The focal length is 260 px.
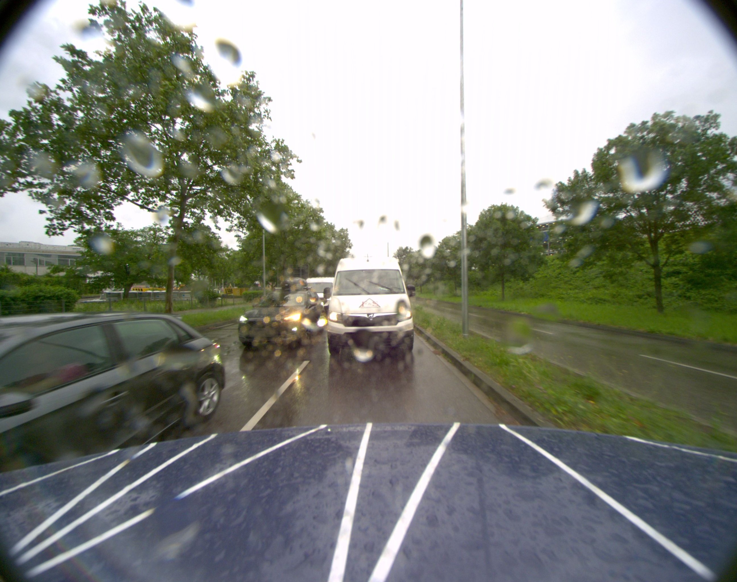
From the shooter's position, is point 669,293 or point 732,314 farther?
point 669,293

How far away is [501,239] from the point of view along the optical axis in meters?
28.2

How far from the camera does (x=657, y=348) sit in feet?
29.5

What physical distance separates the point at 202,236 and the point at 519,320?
20.3 metres

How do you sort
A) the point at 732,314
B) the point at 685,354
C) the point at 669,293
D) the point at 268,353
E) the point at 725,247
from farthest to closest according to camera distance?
the point at 669,293 > the point at 732,314 > the point at 725,247 > the point at 685,354 > the point at 268,353

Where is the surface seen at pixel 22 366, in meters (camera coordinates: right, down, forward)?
(-2.29, 0.48, 1.71)

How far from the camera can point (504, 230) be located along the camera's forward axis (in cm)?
2446

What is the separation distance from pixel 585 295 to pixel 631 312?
7.32 metres

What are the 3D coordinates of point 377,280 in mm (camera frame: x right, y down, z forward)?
(228, -394, 7639)

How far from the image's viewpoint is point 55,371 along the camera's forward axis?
1.89 m

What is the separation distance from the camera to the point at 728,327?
31.5 feet

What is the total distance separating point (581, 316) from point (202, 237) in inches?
795

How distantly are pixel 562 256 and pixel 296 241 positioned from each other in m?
22.0

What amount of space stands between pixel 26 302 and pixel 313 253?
2056cm

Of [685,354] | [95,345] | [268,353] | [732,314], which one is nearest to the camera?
[95,345]

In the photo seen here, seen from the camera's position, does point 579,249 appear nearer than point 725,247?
No

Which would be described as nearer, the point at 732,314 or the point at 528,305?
the point at 732,314

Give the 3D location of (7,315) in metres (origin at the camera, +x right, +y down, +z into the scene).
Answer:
(-17.84, 1.05, 12.74)

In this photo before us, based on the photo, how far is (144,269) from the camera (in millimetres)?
25435

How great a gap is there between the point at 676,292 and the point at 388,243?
83.7 feet

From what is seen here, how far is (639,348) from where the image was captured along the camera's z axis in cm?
949

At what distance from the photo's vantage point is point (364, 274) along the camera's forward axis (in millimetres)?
7086

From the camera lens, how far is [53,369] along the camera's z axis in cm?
190
